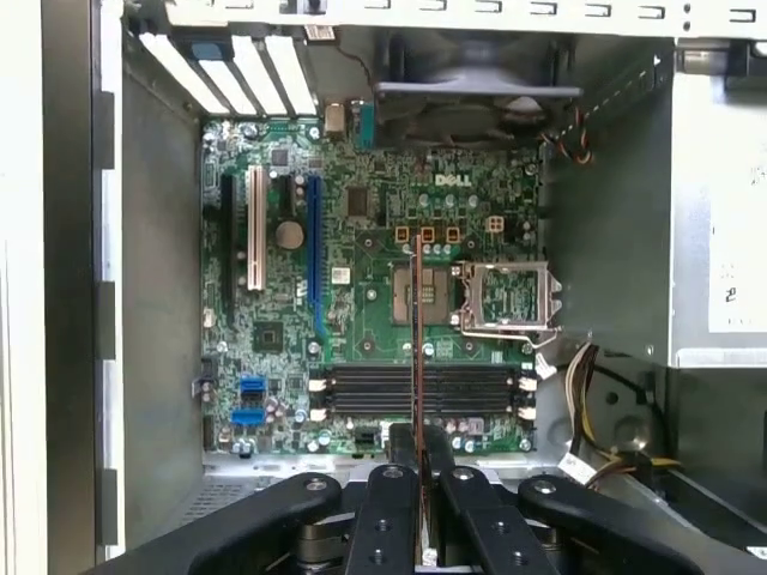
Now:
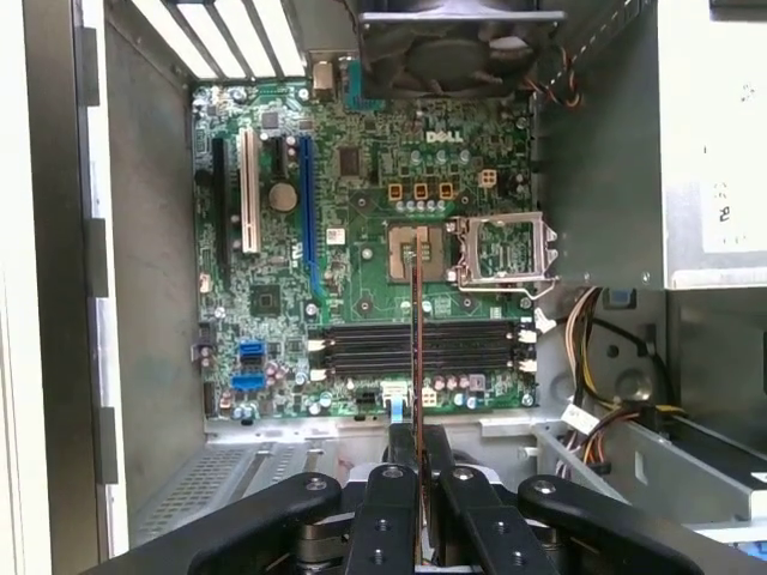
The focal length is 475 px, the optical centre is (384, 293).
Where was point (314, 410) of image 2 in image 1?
[312, 447]
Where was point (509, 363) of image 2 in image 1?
[509, 408]
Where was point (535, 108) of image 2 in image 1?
[544, 155]
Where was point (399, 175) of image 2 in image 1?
[406, 217]
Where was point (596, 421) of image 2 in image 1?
[593, 471]
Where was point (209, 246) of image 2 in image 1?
[214, 280]
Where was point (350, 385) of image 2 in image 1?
[349, 424]
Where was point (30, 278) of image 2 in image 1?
[38, 340]
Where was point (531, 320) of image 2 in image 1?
[532, 366]
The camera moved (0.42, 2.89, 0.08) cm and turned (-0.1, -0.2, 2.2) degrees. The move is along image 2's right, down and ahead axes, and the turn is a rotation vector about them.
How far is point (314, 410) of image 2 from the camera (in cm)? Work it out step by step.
In image 1: (312, 447)
Lens distortion: small
Corrected for the turn = (312, 447) rotated by (0.1, 0.2, -2.2) degrees = (320, 449)
Parallax in y = 449 - 410 = 39 px
Pixels from centre = 449 - 293 = 156 px
Depth = (focal length * move down - pixels from centre * move ahead) / parallax = (475 * 2.89 - 156 * 0.08) / 39 = (1372.75 - 12.48) / 39 = 1360.27 / 39 = 34.9 cm
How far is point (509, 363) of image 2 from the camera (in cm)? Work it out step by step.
In image 1: (509, 408)
Lens distortion: small
Corrected for the turn = (509, 408) rotated by (0.1, 0.2, -2.2) degrees = (515, 402)
Parallax in y = 402 - 363 = 39 px
Pixels from centre = 402 - 293 = 109 px
Depth = (focal length * move down - pixels from centre * move ahead) / parallax = (475 * 2.89 - 109 * 0.08) / 39 = (1372.75 - 8.72) / 39 = 1364.03 / 39 = 35.0 cm
